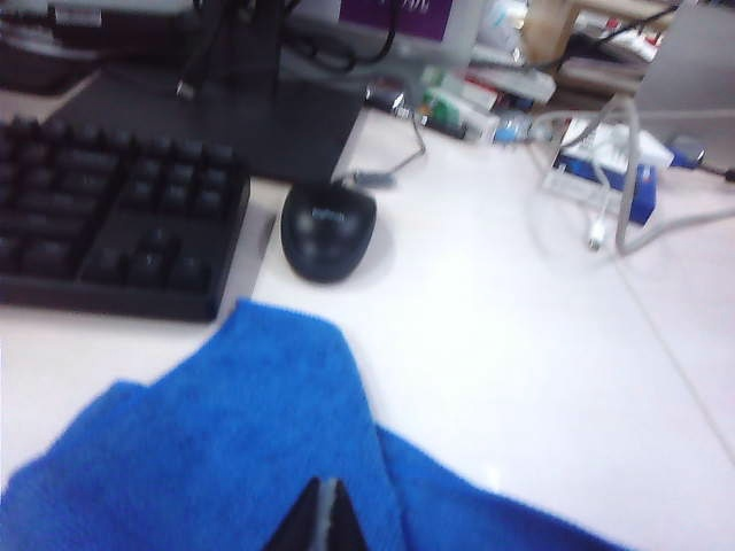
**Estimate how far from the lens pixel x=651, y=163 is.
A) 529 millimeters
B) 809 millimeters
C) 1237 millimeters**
A

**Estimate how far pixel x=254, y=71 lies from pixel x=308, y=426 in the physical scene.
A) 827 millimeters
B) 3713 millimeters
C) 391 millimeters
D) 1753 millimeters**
C

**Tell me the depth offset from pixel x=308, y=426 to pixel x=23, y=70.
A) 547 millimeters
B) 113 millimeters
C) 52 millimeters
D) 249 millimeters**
D

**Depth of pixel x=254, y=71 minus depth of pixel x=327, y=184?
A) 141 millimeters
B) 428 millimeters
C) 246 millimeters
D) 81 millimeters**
A

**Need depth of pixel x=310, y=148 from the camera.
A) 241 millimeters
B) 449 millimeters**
B

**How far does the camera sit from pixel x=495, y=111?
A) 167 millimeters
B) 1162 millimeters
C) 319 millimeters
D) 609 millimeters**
D

